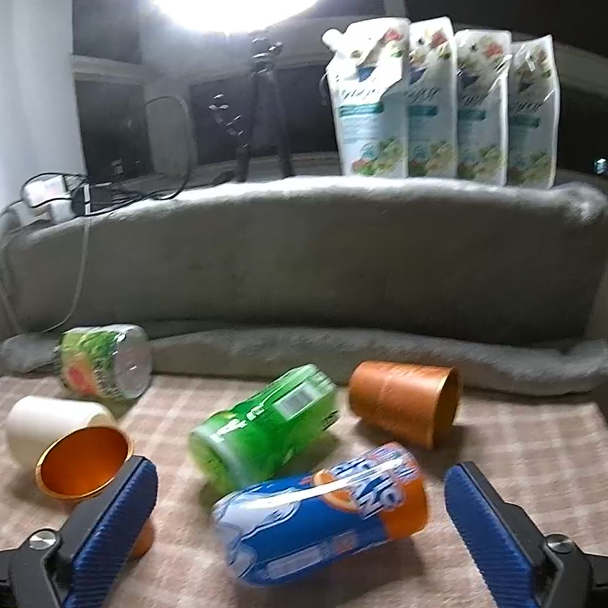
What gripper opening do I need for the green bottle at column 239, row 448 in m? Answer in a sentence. The breadth of the green bottle at column 239, row 448 is about 0.057 metres.
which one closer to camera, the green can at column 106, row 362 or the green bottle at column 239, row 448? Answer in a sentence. Looking at the green can at column 106, row 362 and the green bottle at column 239, row 448, what sits nearer the lens is the green bottle.
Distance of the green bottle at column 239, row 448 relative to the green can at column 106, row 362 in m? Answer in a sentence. The distance from the green can at column 106, row 362 to the green bottle at column 239, row 448 is 0.196 metres.
